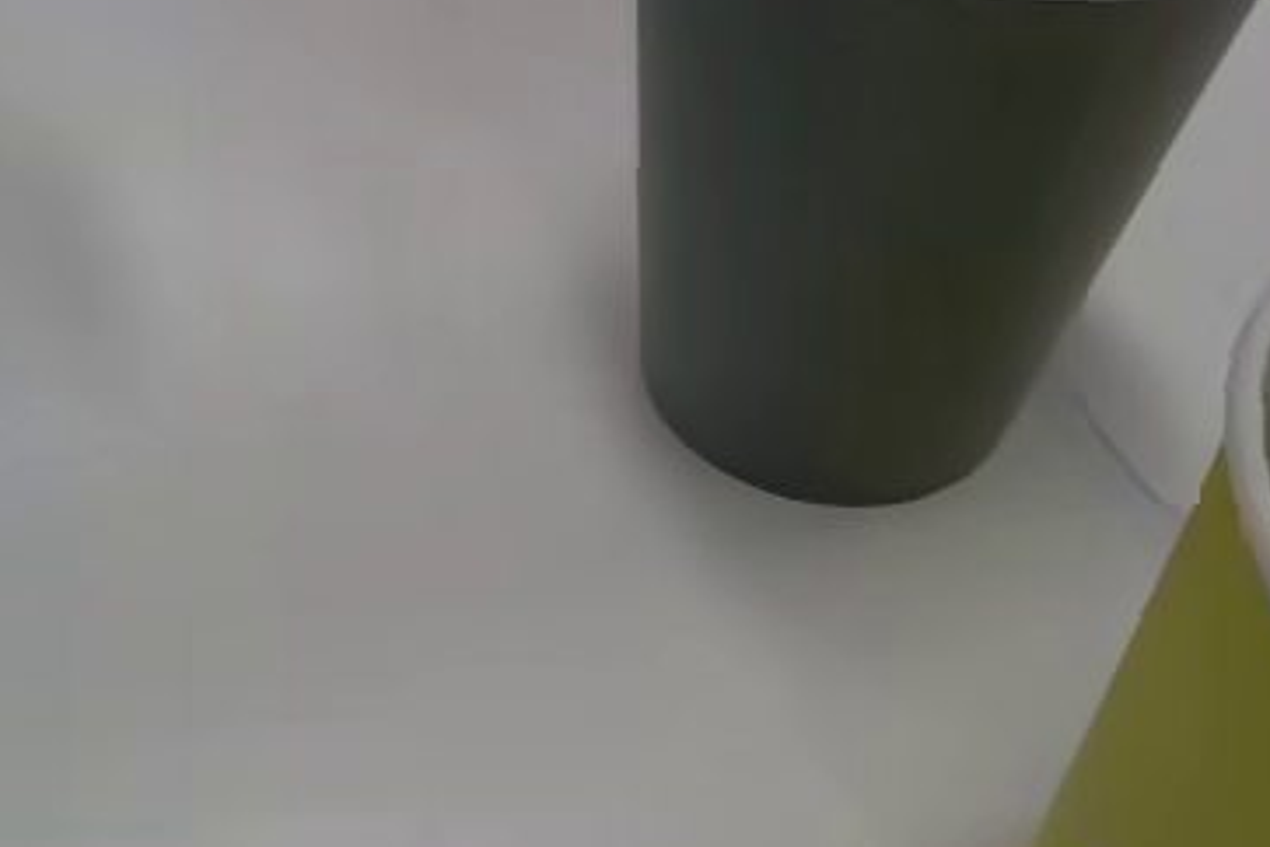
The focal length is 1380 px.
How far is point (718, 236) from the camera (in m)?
0.44
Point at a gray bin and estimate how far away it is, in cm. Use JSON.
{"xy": [862, 215], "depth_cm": 40.5}
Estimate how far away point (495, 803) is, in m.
0.45
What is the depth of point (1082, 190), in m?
0.40
